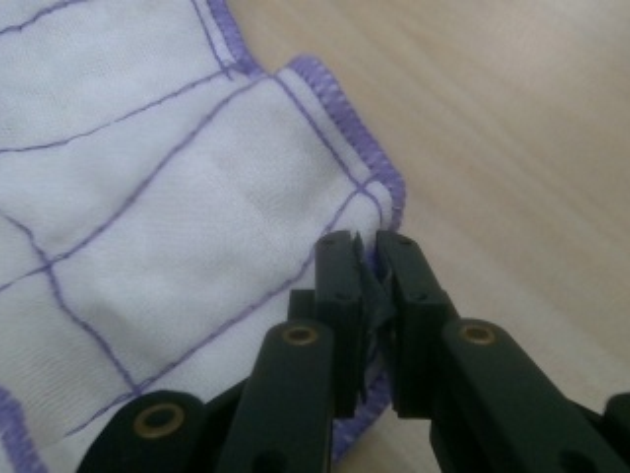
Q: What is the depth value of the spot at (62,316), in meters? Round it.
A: It's 0.10m away.
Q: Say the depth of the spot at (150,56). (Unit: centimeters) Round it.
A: The spot at (150,56) sits about 14cm away.
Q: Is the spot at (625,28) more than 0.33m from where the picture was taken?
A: No.
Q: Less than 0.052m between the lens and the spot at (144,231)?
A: No.
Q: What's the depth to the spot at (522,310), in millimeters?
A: Roughly 122mm from the viewpoint.
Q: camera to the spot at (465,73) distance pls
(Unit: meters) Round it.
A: About 0.15m.
